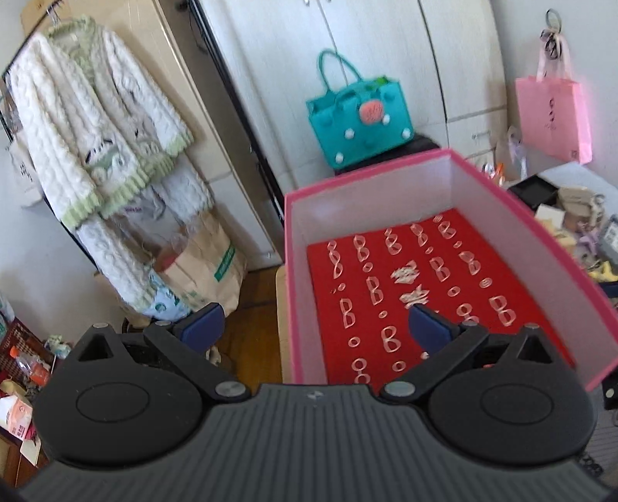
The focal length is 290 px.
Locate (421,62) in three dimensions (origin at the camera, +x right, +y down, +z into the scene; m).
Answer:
(0.398, -0.644, 0.851)

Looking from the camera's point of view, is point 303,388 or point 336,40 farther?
point 336,40

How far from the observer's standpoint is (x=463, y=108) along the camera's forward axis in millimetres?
967

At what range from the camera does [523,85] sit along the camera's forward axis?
701 millimetres

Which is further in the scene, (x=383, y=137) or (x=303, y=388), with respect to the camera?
(x=383, y=137)

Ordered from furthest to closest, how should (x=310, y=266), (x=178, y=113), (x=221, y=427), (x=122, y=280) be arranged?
(x=178, y=113), (x=122, y=280), (x=310, y=266), (x=221, y=427)

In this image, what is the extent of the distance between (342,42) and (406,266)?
2.768 ft

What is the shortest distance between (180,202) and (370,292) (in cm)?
100.0

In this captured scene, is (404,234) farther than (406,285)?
Yes

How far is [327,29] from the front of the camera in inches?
30.18

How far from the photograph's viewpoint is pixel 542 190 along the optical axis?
338 mm

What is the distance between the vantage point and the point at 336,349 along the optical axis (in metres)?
0.26

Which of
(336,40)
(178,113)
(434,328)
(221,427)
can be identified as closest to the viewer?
(221,427)

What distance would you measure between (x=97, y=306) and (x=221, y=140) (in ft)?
3.28

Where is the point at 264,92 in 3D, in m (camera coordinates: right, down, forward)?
(-0.161, -0.494, 0.876)

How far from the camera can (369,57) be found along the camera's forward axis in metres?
0.83

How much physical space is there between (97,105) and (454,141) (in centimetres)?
129.8

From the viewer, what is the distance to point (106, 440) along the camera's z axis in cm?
3.4

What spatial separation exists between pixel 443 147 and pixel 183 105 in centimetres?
105.5

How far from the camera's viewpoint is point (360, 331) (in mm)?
268

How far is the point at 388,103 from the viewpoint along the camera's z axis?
77.1 cm

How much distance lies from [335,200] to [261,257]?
3.692 feet

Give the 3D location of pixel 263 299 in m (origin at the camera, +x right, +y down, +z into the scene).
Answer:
(-0.225, 0.279, 1.304)
